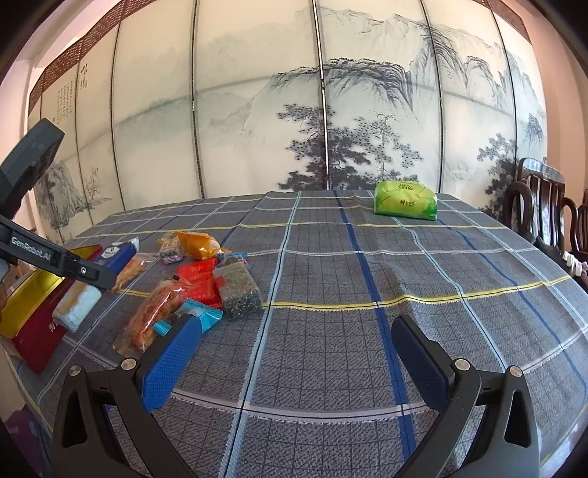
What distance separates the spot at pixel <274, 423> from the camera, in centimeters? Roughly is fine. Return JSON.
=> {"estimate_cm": 11}
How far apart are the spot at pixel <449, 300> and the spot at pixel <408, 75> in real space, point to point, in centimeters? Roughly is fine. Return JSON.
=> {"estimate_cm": 86}
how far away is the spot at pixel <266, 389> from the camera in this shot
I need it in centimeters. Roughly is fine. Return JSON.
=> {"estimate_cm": 13}
